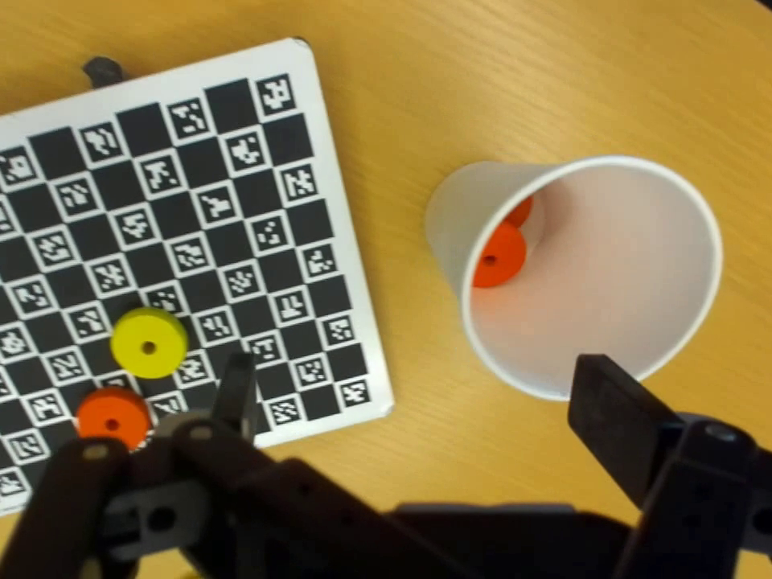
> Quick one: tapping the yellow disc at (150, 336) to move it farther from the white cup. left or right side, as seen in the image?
right
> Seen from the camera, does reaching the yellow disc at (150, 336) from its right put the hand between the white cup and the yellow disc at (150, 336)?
yes
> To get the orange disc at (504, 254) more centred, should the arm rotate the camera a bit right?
yes
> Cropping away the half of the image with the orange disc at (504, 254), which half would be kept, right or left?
left
